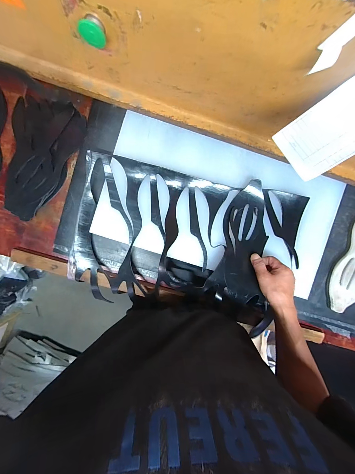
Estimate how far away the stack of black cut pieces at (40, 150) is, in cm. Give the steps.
Edge pixels: (48, 100), (26, 221)
Real span ≈ 30.5 cm
Span in pixels = sqrt((48 - 26)^2 + (221 - 100)^2) = 123 px
Focal length ≈ 200 px
Depth = focal length * real span / span in pixels = 200 * 30.5 / 123 = 49.6 cm
